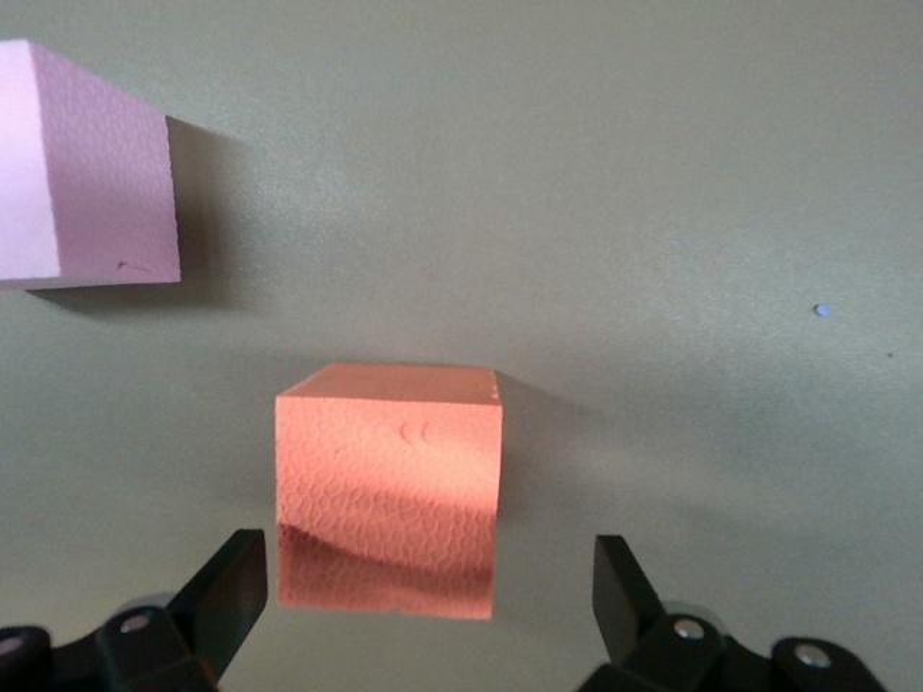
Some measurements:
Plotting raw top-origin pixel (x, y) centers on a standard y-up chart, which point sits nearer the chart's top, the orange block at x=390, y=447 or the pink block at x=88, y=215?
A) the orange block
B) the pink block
A
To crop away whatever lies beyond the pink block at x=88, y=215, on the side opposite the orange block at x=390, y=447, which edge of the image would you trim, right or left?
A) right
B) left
B
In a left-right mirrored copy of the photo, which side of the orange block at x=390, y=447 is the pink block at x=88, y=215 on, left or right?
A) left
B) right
B
